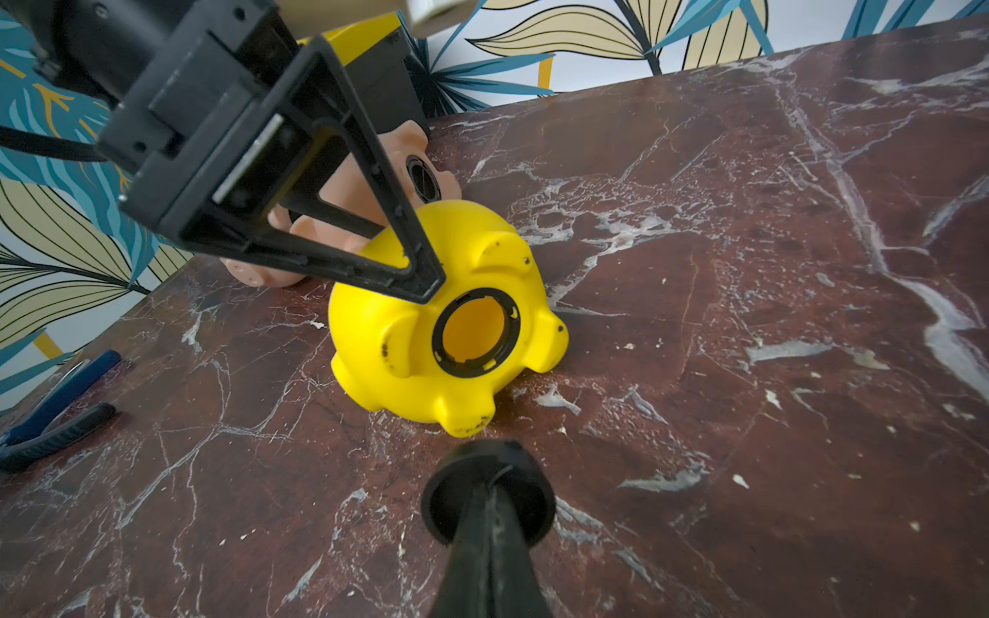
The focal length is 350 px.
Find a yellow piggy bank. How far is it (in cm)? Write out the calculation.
Position in the image: (424, 361)
Edge pixels: (356, 401), (529, 249)
Apparent size = √((529 − 356)² + (401 − 249)²) = 230 px
True size ≈ 10.8 cm
Depth = focal length × true size ÷ apparent size = 350 × 10.8 ÷ 230 = 16.4 cm
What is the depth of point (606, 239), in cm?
26.1
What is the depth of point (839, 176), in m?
0.224
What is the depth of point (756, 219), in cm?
22.5
